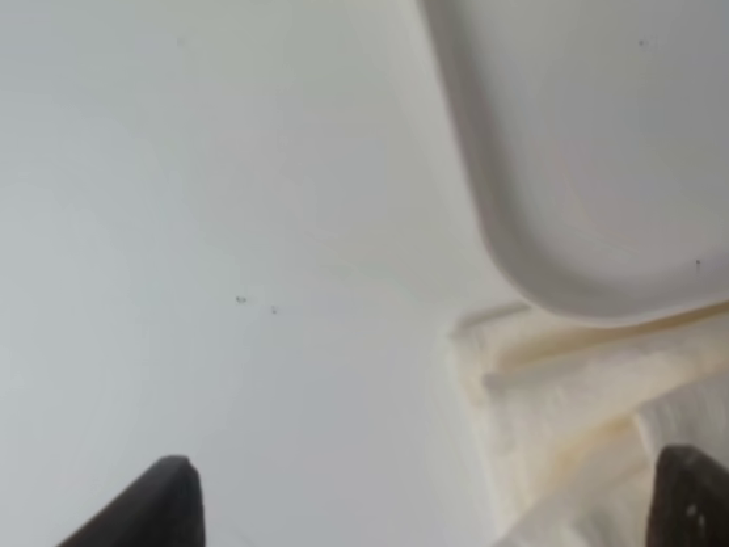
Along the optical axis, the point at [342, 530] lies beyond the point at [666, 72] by 30 mm.
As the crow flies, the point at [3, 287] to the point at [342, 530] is 113 mm.
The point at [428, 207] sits 205 mm from the camera.
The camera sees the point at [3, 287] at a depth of 215 mm.
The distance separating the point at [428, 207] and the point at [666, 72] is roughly 67 mm.
